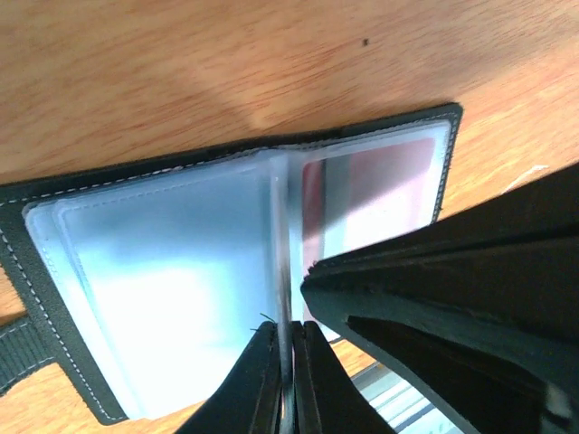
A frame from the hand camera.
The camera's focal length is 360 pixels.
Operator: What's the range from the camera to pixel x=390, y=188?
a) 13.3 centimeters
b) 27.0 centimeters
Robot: a
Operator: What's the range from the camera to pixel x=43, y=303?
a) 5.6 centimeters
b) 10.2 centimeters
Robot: b
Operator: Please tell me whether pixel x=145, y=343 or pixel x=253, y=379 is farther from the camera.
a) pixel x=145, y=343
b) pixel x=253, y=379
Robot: a
